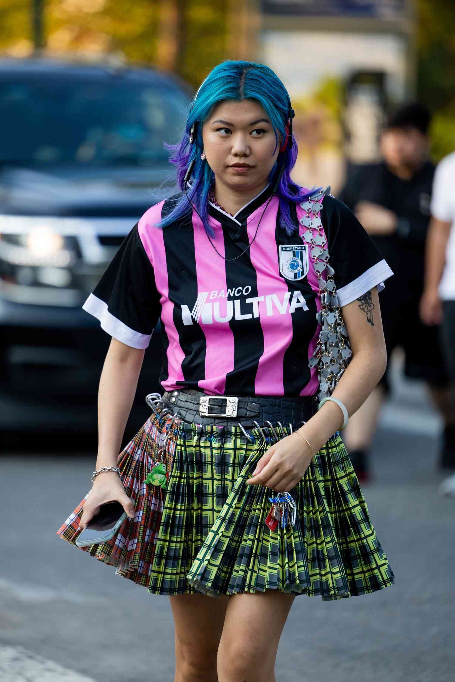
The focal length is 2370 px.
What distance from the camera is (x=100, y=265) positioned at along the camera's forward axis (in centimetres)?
1445

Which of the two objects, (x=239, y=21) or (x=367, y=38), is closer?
(x=367, y=38)

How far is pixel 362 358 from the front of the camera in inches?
219

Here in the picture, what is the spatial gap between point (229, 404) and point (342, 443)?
1.21ft

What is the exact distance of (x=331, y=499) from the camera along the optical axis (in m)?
5.60

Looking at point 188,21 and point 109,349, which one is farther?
point 188,21

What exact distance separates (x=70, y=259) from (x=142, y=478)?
8729 millimetres

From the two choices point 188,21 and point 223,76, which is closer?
point 223,76

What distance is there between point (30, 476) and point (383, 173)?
2.78 meters

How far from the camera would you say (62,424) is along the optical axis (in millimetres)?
14789

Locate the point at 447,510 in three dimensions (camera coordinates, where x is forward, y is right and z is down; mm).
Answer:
(12484, 1160, 896)

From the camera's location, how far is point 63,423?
14.8 m

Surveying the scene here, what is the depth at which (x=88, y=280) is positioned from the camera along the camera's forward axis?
47.5 ft

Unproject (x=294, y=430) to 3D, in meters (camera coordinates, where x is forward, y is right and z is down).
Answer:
(5.55, 0.16, 0.21)

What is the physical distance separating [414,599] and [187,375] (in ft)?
13.2

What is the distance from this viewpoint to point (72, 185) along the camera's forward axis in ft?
49.4

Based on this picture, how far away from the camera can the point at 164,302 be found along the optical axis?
580cm

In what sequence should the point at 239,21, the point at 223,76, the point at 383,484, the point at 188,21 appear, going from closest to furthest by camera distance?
the point at 223,76 → the point at 383,484 → the point at 239,21 → the point at 188,21

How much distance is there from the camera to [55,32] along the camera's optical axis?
61250 millimetres

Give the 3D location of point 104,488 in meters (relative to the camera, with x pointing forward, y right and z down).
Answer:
(5.62, -0.29, 0.35)

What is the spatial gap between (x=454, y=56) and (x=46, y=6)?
92.8ft

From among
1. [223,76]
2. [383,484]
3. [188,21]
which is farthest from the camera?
[188,21]

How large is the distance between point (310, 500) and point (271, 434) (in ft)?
0.58
